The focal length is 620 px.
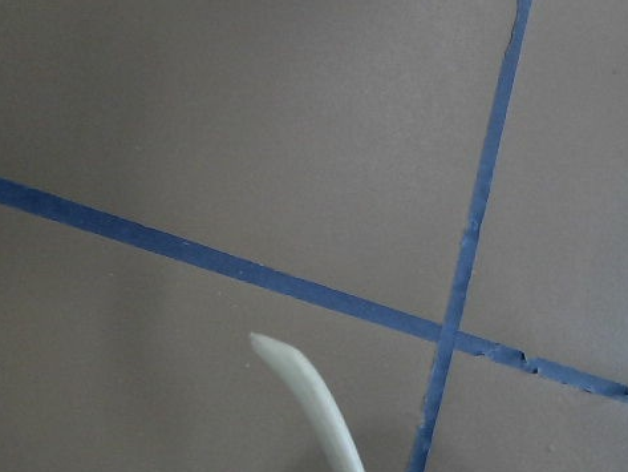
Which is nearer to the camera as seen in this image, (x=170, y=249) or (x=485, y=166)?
(x=170, y=249)

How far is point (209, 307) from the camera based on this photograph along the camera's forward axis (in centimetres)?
27.5

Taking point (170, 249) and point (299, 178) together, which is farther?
point (299, 178)

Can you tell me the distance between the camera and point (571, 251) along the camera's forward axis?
350 millimetres

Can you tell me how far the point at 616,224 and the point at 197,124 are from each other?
25.1 cm

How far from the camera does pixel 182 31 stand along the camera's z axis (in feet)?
0.93

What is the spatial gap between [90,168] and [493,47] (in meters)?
0.22

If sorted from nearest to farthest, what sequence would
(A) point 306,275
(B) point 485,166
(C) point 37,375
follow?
(C) point 37,375 → (A) point 306,275 → (B) point 485,166

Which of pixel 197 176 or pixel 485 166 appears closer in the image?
pixel 197 176

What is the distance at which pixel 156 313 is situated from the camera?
26.7 centimetres

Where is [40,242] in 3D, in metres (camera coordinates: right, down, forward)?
(-0.111, 0.003, 0.255)

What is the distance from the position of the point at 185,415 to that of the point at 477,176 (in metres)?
0.19

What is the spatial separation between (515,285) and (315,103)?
5.76 inches

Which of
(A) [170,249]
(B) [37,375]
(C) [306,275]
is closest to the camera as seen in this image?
(B) [37,375]

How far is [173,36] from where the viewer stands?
0.926 feet

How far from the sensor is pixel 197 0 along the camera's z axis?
0.944 feet

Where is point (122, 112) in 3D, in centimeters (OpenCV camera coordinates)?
(-8.2, -5.3, 27.1)

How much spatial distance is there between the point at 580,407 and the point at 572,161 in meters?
0.14

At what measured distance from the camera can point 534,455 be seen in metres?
0.33

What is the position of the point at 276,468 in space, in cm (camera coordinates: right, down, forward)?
(-1.7, 10.6, 27.8)

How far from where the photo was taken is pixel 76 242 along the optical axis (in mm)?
259

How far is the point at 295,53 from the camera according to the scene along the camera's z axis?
0.991 feet

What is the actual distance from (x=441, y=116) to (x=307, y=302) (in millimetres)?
124
